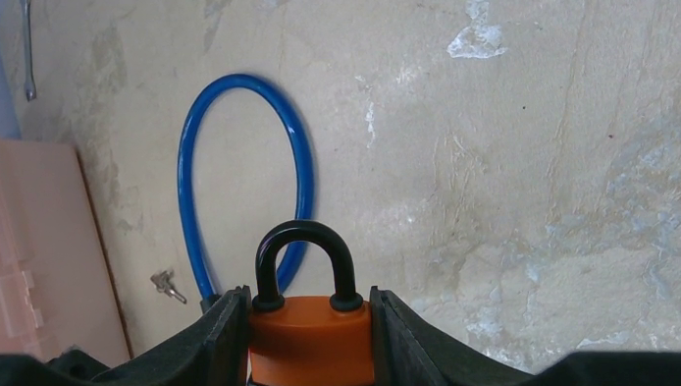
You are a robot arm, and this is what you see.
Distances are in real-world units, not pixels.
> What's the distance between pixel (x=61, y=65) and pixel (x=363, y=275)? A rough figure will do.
The straight-line distance between pixel (x=61, y=65) and pixel (x=363, y=275) is 55 centimeters.
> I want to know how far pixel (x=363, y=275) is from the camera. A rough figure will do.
In this image, the depth of pixel (x=363, y=275) is roughly 31 centimeters.
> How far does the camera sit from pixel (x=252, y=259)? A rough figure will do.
Measured from the camera, pixel (x=252, y=259) is 38 centimeters away.
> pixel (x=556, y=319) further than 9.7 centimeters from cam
Yes
